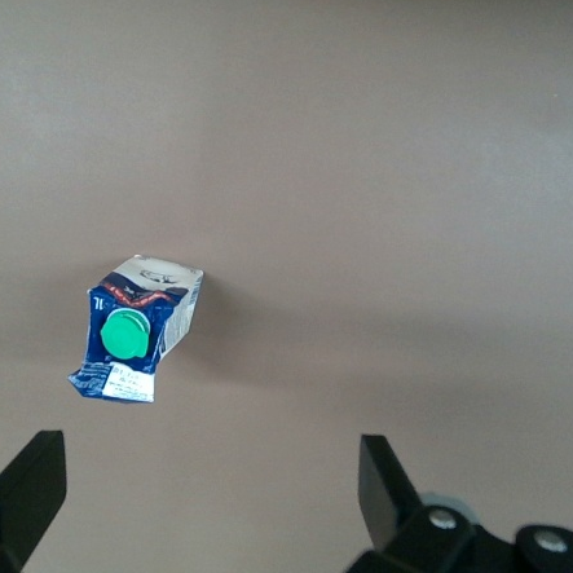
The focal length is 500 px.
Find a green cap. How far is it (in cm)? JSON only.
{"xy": [124, 333], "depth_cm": 34.3}
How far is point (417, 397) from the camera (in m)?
0.558
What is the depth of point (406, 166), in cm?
52.4
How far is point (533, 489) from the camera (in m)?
0.575
